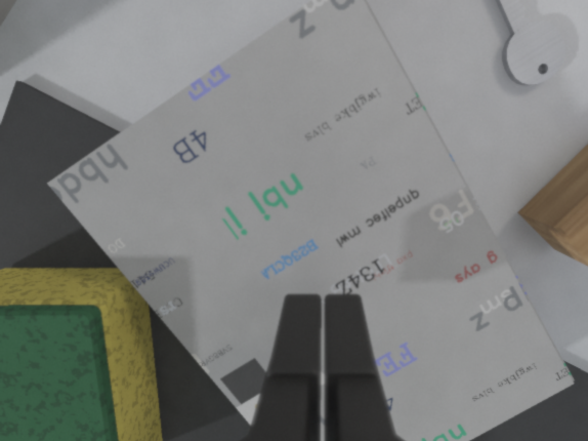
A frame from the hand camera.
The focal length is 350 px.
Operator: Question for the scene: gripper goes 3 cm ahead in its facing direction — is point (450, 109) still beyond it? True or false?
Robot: True.
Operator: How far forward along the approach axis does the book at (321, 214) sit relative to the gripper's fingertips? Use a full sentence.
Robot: Counting only the direction the gripper points, the book at (321, 214) is ahead of the jaw tips by 2 cm.
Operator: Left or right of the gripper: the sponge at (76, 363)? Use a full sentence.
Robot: Relative to my fingers, the sponge at (76, 363) is on my left.
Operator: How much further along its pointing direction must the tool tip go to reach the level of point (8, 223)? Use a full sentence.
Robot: The approach depth from the fingertips to point (8, 223) is about 4 cm.
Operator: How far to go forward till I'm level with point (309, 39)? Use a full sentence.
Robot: Counting only the direction the gripper points, point (309, 39) is ahead of the jaw tips by 2 cm.
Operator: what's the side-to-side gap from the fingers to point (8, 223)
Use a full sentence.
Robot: Measured left/right from the fingertips, point (8, 223) sits 13 cm to the left.
